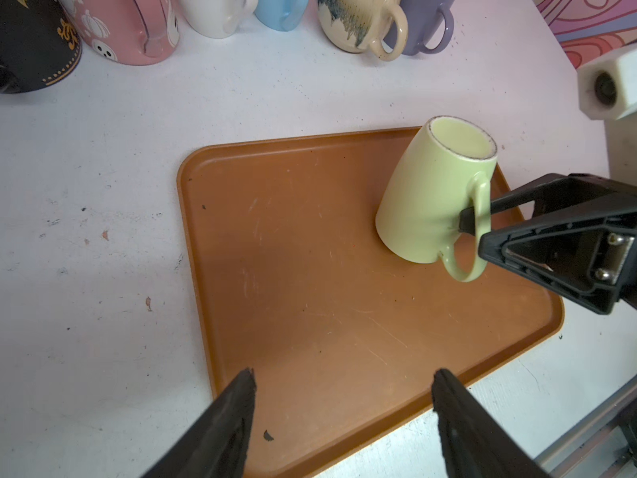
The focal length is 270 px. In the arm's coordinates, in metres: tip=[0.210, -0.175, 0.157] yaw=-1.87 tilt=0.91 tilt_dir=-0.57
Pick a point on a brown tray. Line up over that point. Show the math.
Brown tray: pixel (346, 322)
Spot straight below the gripper: (287, 367)
Error right in the image ≈ 0.050 m
Error up in the image ≈ 0.034 m
Image right, in the arm's axes = (cos(yaw), sin(yaw)) = (cos(-1.87), sin(-1.87)) = (-0.295, -0.956)
Image up, in the arm's axes = (-sin(yaw), cos(yaw)) = (0.956, -0.295)
Move = error right · image right + error up · image up = 0.050 · (-0.295, -0.956) + 0.034 · (0.956, -0.295) = (0.018, -0.058) m
Goal = tip + move = (0.210, -0.175) + (0.018, -0.058) = (0.228, -0.233) m
Length of the move = √(0.018² + (-0.058)²) = 0.061 m
Lined up to begin with (within 0.02 m)? 0.061 ≥ 0.02, so no
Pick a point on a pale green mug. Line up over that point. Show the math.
Pale green mug: pixel (438, 183)
Spot straight below the gripper: (287, 367)
Error right in the image ≈ 0.095 m
Error up in the image ≈ 0.127 m
Image right, in the arm's axes = (cos(yaw), sin(yaw)) = (cos(-1.87), sin(-1.87)) = (-0.295, -0.956)
Image up, in the arm's axes = (-sin(yaw), cos(yaw)) = (0.956, -0.295)
Move = error right · image right + error up · image up = 0.095 · (-0.295, -0.956) + 0.127 · (0.956, -0.295) = (0.093, -0.128) m
Goal = tip + move = (0.210, -0.175) + (0.093, -0.128) = (0.303, -0.303) m
Length of the move = √(0.093² + (-0.128)²) = 0.158 m
Lined up to begin with (within 0.02 m)? 0.158 ≥ 0.02, so no
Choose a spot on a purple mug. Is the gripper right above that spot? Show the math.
Purple mug: pixel (420, 18)
Spot straight below the gripper: (287, 367)
Error right in the image ≈ 0.131 m
Error up in the image ≈ 0.388 m
Image right, in the arm's axes = (cos(yaw), sin(yaw)) = (cos(-1.87), sin(-1.87)) = (-0.295, -0.956)
Image up, in the arm's axes = (-sin(yaw), cos(yaw)) = (0.956, -0.295)
Move = error right · image right + error up · image up = 0.131 · (-0.295, -0.956) + 0.388 · (0.956, -0.295) = (0.332, -0.240) m
Goal = tip + move = (0.210, -0.175) + (0.332, -0.240) = (0.542, -0.415) m
Length of the move = √(0.332² + (-0.240)²) = 0.410 m
Lined up (within 0.02 m)? 0.410 ≥ 0.02, so no
